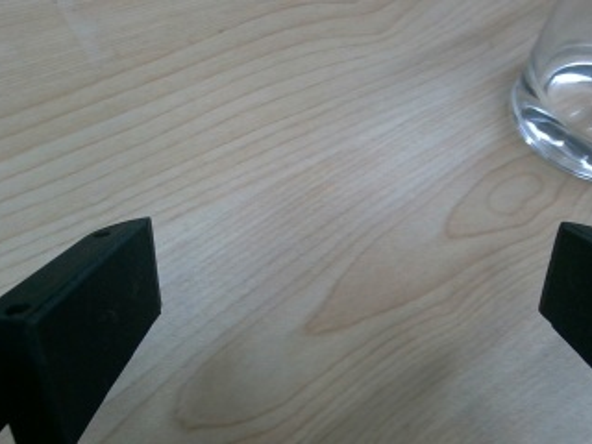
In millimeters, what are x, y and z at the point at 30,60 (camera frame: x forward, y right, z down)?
(175, -113, -69)

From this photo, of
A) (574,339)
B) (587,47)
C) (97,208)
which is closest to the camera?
(574,339)

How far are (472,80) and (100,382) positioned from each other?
17.0 cm

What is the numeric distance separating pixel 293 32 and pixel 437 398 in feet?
0.521

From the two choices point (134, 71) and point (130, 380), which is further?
point (134, 71)

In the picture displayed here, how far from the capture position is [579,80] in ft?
0.525

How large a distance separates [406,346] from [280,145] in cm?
8.4

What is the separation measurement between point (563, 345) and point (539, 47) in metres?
0.125

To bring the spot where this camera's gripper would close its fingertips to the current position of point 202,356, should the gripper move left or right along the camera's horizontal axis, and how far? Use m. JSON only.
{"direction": "left", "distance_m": 0.041}

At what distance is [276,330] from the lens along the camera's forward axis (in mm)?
120

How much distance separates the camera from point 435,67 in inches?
6.74

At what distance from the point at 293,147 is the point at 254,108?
0.025m

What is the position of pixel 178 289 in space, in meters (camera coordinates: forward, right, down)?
(0.127, -0.036, 0.021)

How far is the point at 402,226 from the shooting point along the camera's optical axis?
0.136 metres

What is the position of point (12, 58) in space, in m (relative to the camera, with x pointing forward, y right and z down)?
(0.176, -0.121, -0.070)

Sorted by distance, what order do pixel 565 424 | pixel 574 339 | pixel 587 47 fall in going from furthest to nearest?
1. pixel 587 47
2. pixel 565 424
3. pixel 574 339

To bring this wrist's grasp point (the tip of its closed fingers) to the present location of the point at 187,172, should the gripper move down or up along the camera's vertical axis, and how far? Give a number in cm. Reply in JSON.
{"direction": "up", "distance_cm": 2.5}

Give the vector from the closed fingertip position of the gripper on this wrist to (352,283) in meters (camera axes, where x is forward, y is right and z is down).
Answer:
(0.013, 0.003, 0.012)

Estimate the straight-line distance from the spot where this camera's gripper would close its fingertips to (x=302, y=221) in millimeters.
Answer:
28

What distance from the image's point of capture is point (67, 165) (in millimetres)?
149

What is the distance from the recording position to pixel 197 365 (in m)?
0.116

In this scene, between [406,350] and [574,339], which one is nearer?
[574,339]

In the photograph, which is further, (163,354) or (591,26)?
(591,26)

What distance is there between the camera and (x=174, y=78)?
16.9cm

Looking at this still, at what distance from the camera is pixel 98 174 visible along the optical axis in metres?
0.147

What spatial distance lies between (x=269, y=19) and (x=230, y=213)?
103 mm

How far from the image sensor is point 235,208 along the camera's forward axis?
140mm
